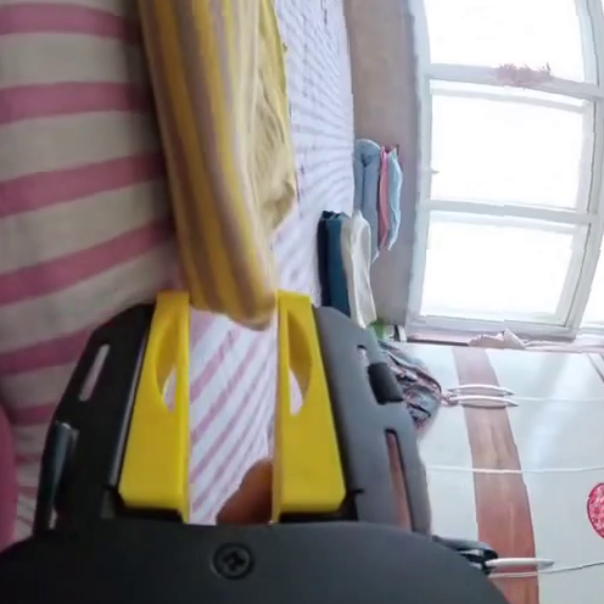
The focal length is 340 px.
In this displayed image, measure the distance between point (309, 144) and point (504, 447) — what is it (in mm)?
2101

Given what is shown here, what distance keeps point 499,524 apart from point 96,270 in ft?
6.587

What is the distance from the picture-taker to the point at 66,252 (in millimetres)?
168

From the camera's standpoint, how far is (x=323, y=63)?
1089 millimetres

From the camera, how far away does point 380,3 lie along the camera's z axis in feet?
6.906

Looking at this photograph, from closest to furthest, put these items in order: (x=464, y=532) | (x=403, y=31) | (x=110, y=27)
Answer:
(x=110, y=27) → (x=464, y=532) → (x=403, y=31)

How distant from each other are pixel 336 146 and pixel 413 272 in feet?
6.474

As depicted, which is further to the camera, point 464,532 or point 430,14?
point 430,14

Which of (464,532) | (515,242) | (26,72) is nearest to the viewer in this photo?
(26,72)

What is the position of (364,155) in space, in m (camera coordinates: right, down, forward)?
(0.443, -0.963, 2.155)

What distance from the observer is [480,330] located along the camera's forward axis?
3.338m

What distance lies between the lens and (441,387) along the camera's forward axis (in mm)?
2310

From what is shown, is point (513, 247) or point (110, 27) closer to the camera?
point (110, 27)

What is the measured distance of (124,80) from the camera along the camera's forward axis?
0.173 m

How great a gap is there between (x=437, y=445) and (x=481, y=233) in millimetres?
2083

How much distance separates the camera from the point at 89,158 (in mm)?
165

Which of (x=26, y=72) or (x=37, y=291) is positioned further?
(x=37, y=291)

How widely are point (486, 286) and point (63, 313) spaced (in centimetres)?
373.3

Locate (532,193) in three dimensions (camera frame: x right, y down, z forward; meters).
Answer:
(2.252, -0.997, 2.829)

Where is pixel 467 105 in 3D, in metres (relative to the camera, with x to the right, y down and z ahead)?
(1.552, -1.711, 2.625)

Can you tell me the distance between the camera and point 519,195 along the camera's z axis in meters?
2.870

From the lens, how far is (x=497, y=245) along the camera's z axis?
311.5 centimetres

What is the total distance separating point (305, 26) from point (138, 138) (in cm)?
92.4
